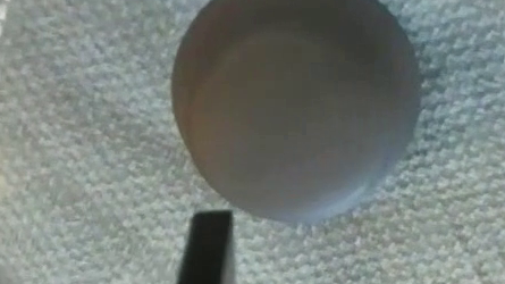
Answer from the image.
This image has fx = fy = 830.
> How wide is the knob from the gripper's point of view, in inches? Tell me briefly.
Around 2.6 inches, I'd say.
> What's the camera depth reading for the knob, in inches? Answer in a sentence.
The depth is 8.2 inches.
